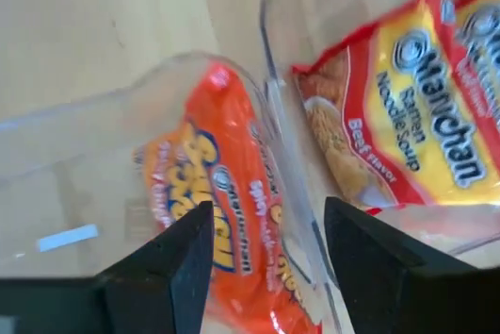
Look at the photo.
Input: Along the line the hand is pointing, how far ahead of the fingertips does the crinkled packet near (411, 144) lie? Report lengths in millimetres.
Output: 79
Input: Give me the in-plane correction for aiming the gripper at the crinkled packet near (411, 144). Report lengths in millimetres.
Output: right: 94 and up: 5
